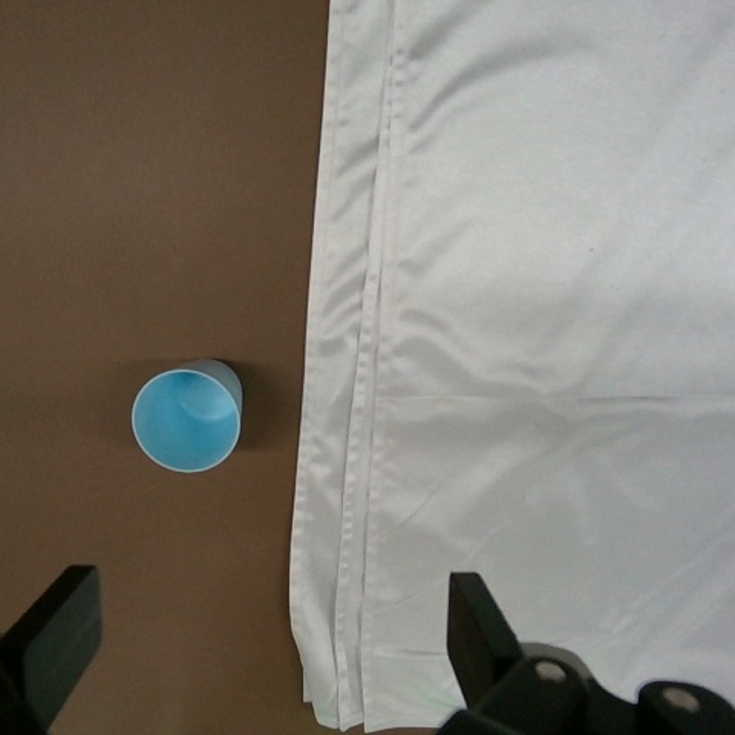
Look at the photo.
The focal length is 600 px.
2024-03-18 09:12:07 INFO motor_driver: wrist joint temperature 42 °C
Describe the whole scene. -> A brown surface is partly covered on the right by a folded white cloth with some creases. A light blue cup sits on the uncovered part at the left. Dark gripper fingers show at the bottom corners.
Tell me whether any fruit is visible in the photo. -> No, there is no fruit in view.
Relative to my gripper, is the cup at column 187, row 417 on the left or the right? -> left
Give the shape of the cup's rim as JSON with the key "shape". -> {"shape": "round"}
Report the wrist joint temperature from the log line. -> 42 °C
